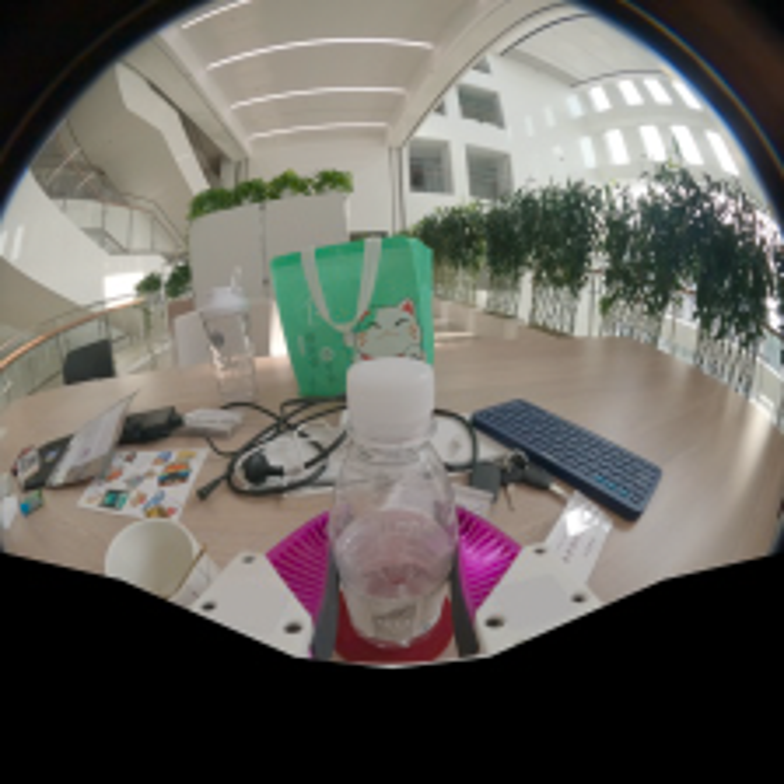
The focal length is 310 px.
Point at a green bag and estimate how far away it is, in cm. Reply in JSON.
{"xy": [337, 306], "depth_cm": 45.0}
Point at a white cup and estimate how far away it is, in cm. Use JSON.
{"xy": [162, 558], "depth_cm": 14.1}
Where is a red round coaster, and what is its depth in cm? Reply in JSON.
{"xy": [348, 645], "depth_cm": 14.3}
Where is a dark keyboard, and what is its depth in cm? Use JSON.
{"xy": [610, 474], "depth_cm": 26.5}
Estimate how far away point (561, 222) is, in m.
2.034
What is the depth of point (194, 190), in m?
4.455
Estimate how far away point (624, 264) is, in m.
1.631
